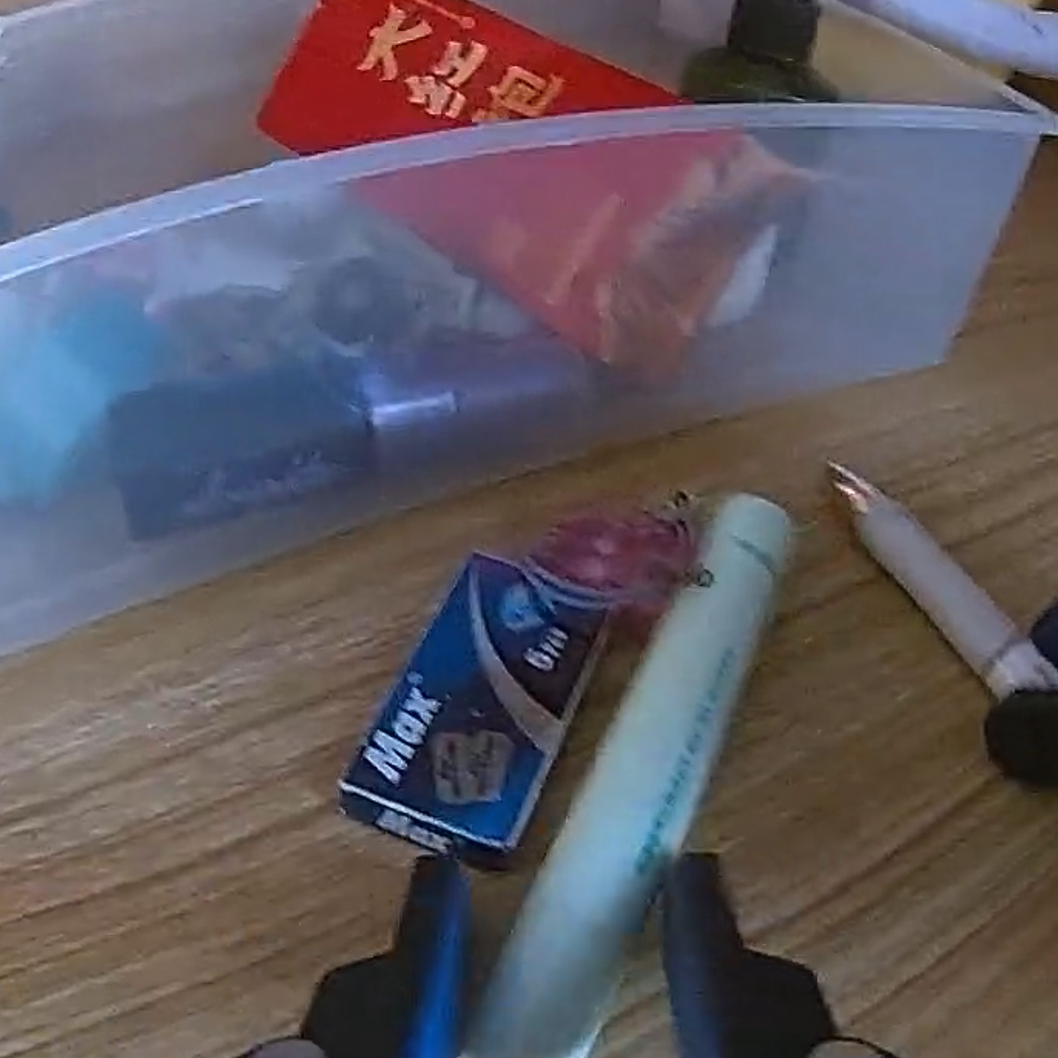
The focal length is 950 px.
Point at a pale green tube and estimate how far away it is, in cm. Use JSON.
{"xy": [549, 997], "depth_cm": 11.2}
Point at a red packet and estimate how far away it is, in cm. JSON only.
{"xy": [626, 244], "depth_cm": 14.6}
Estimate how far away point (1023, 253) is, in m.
0.276
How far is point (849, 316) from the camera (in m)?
0.191
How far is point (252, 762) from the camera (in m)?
0.142
